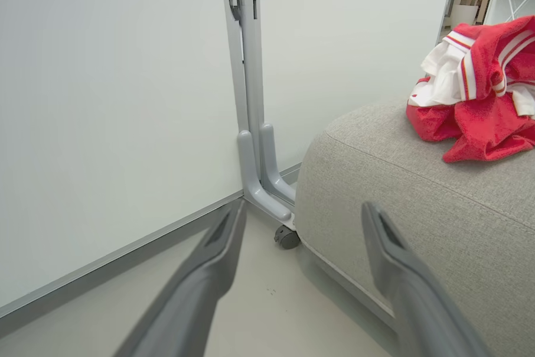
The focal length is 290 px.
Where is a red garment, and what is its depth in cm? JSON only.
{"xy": [524, 46], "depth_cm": 30.8}
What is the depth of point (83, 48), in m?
0.407
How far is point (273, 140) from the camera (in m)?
0.749
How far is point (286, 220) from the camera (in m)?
0.685
